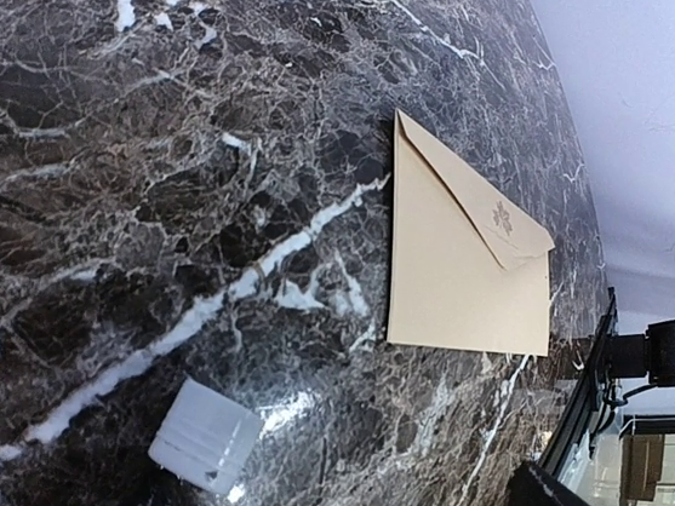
- In a re-render with exponential distance fog, which would show stronger contrast, the envelope or the small white cap @ (x=207, y=435)?
= the small white cap
- Which way should the envelope slide to reach the farther side edge of the photo, left or right?
= left
- From the camera's view, which side of the envelope should I push, left or right, to slide it toward the small white cap @ (x=207, y=435)?
= right
- If a depth cutoff kept only the closer of the small white cap @ (x=207, y=435) and the envelope, would the small white cap @ (x=207, y=435) be cut out?
= no
